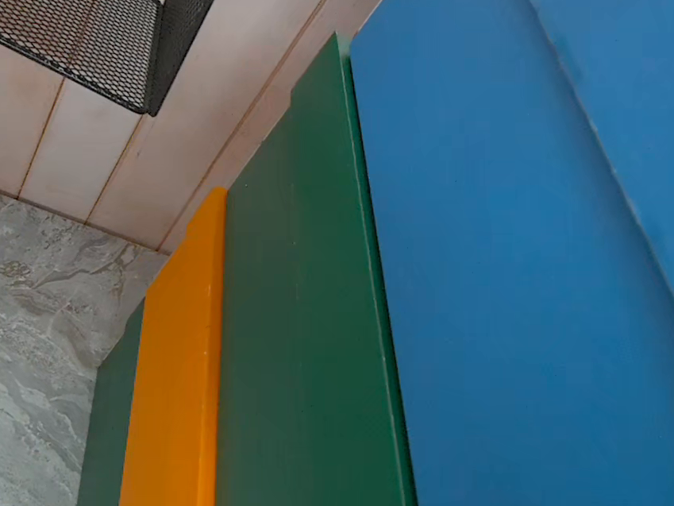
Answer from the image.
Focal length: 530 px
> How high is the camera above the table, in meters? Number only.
0.462
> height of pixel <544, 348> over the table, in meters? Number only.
0.405
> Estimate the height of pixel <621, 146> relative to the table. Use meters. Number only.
0.439
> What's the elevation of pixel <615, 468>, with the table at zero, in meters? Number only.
0.412
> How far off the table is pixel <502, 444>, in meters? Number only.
0.387
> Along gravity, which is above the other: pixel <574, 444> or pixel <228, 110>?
pixel <574, 444>
